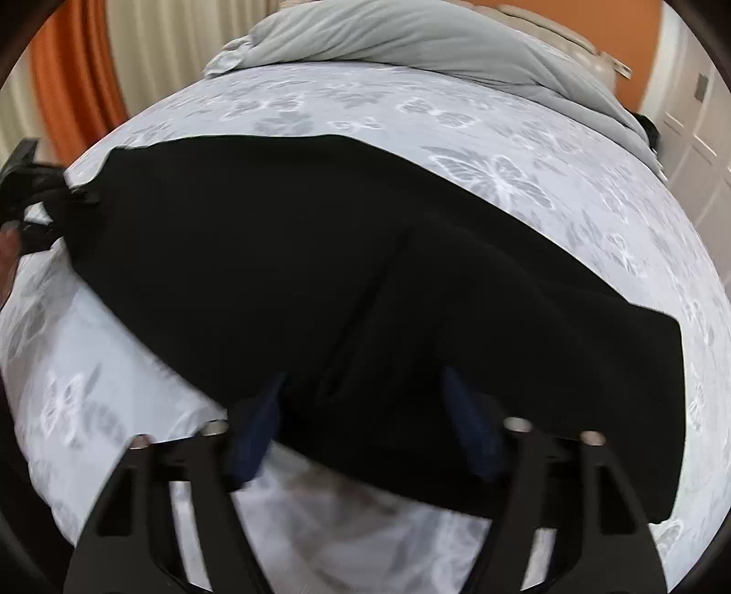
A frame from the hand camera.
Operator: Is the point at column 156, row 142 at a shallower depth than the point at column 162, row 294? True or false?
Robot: false
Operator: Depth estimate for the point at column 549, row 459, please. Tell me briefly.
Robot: Depth: 0.053 metres.
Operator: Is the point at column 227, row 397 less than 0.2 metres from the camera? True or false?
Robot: true
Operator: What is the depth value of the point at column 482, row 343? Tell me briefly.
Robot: Estimated at 0.128 metres.
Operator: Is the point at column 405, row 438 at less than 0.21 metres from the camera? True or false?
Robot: true
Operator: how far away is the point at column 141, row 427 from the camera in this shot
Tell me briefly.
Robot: Approximately 0.107 metres.
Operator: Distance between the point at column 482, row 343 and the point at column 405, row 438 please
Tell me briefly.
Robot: It's about 0.058 metres.
